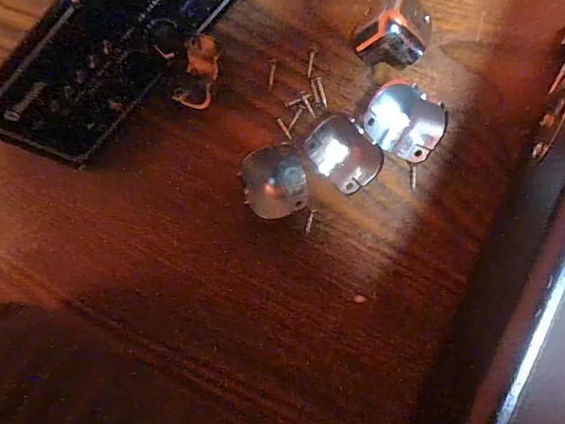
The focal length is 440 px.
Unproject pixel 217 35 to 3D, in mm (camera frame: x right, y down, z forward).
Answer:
(-34, -93, 233)

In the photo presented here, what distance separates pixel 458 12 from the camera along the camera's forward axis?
20.8 cm

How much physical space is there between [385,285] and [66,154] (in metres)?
0.18

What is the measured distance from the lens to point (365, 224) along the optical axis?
0.709ft

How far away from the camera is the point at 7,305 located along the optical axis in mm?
230

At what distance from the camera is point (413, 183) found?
21.0 cm

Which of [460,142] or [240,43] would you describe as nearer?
[460,142]

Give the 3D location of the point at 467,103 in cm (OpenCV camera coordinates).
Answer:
(9.0, -5.3, 20.5)

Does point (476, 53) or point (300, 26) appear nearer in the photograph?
point (476, 53)

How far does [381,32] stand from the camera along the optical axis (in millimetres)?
203

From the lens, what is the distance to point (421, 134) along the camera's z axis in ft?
0.66

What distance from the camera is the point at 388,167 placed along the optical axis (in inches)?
8.35

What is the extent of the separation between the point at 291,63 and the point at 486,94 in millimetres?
99

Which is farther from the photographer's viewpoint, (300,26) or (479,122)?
(300,26)

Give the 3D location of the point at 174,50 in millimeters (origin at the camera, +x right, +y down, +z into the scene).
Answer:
(-55, -83, 228)

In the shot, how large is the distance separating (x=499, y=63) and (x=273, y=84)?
11.2cm

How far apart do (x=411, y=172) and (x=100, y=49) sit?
15.9 cm

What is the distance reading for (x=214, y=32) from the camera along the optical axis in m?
0.23

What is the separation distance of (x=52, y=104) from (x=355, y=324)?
0.18 m

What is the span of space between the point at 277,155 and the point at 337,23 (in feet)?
0.25

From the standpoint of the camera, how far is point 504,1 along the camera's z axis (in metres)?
0.20
